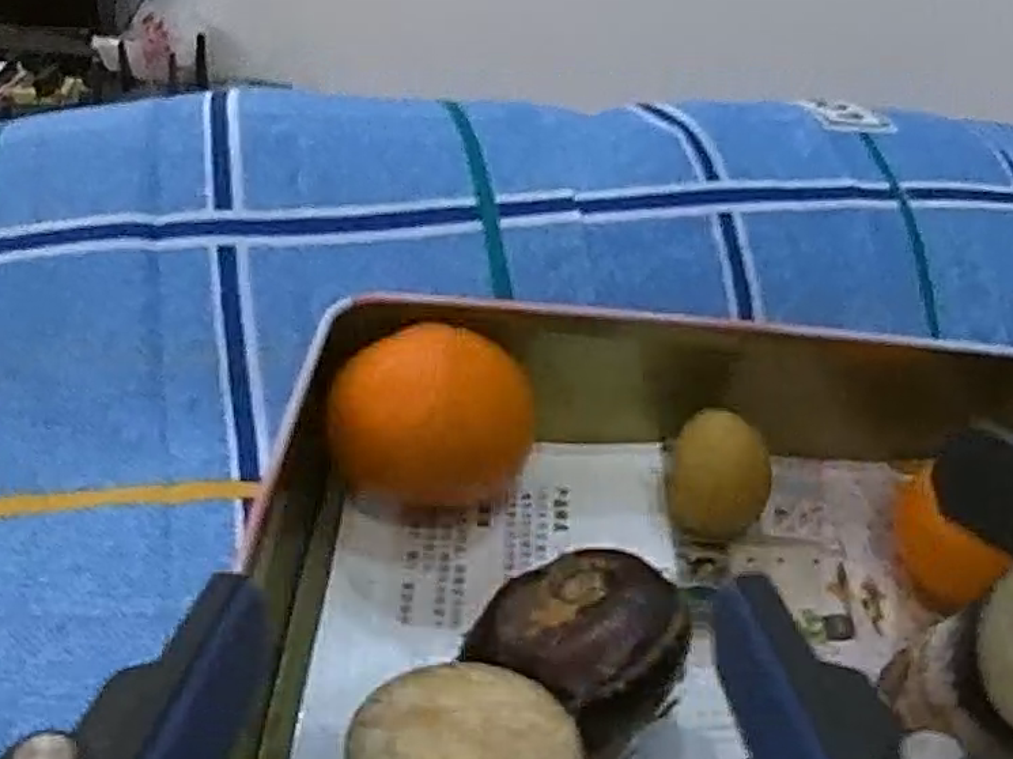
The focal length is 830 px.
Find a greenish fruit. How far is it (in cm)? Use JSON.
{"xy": [722, 474], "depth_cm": 18.9}
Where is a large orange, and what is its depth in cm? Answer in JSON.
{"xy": [430, 412], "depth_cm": 17.4}
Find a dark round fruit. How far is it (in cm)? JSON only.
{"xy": [592, 630], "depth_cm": 14.3}
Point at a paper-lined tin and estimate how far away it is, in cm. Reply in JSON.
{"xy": [272, 536], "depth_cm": 14.9}
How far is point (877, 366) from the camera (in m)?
0.199
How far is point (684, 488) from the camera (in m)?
0.193
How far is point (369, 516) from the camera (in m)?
0.197
